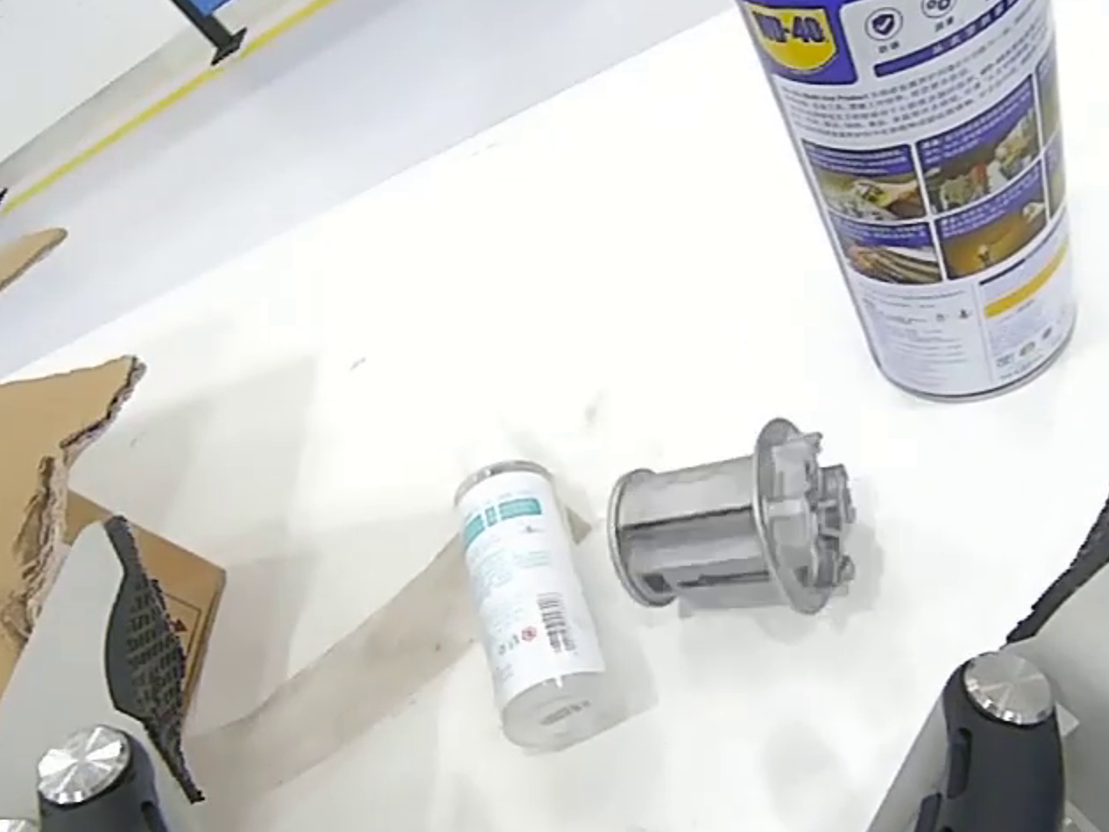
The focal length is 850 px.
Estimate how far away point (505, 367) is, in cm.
39.5
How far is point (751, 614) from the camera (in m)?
0.276
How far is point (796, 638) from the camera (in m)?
0.265
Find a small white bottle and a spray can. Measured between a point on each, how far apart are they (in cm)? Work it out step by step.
Small white bottle: at (528, 601), depth: about 27.6 cm
Spray can: at (928, 118), depth: about 18.2 cm
Difference in the image plane: about 15.5 cm
Depth difference = 27.6 - 18.2 = 9.4 cm
Total distance = sqrt(difference in the image plane^2 + depth difference^2) = sqrt(15.5^2 + 9.4^2) = 18.1 cm
